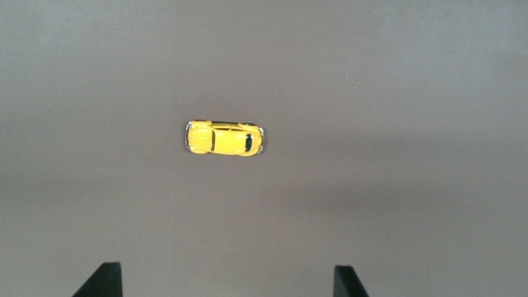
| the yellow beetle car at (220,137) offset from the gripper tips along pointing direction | 338 mm |
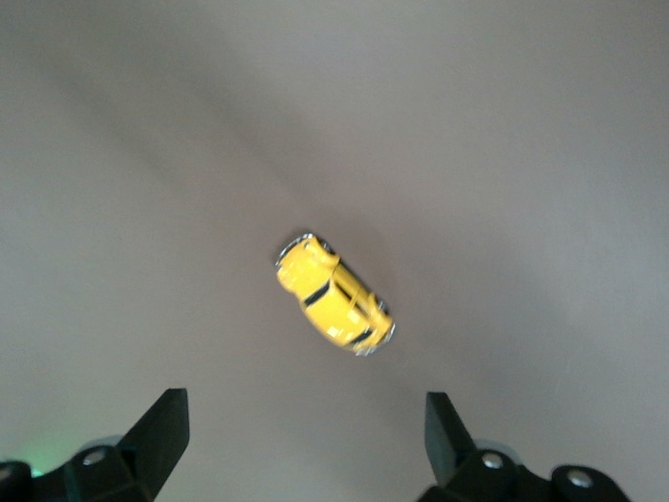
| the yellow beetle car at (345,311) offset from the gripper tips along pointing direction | 144 mm |
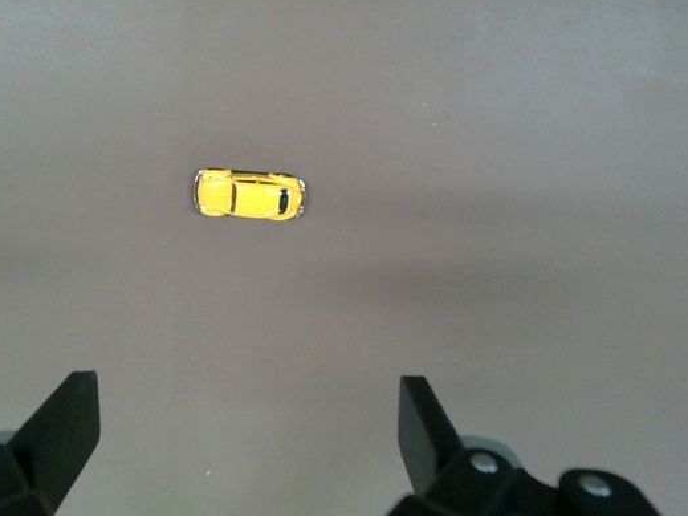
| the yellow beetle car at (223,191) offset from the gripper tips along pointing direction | 345 mm |
